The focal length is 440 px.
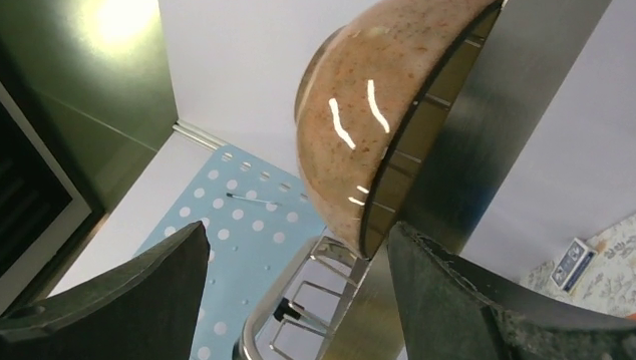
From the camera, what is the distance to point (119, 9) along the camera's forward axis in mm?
997

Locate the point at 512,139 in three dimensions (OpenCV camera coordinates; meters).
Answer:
(0.071, -0.015, 0.162)

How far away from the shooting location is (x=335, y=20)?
2.187 feet

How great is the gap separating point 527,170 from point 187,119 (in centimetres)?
78.9

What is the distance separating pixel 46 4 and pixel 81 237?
1607mm

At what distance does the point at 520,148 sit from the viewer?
0.163 m

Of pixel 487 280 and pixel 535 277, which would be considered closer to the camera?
pixel 487 280

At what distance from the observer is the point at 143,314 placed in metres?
0.087

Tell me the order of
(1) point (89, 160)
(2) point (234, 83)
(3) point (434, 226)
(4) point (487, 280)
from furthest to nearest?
1. (1) point (89, 160)
2. (2) point (234, 83)
3. (3) point (434, 226)
4. (4) point (487, 280)

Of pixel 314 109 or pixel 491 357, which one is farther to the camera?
pixel 314 109

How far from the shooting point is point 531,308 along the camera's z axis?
0.249 ft

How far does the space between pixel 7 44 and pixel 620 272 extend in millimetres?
1725

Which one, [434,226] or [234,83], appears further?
[234,83]

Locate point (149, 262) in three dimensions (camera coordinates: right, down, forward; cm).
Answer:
(-4.0, 1.9, 10.1)

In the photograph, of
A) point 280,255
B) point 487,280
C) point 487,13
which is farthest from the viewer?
point 280,255

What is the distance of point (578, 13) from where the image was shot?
0.146 metres

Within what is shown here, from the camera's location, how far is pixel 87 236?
2376 millimetres

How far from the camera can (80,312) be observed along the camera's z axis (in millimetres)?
71

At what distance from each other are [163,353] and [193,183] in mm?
698

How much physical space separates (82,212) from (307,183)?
256.7 centimetres

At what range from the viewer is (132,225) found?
0.997 meters

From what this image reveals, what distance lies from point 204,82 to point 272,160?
0.250 meters

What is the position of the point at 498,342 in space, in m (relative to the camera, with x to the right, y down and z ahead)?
(0.028, 0.025, 0.068)
